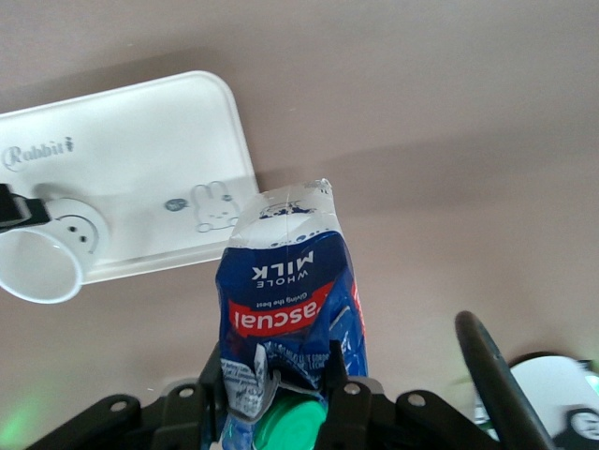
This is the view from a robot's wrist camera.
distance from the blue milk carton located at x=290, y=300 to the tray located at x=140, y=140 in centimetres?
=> 34.1 centimetres
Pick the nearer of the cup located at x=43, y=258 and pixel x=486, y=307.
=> the cup located at x=43, y=258
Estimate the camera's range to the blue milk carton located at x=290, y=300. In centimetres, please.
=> 13.6 centimetres
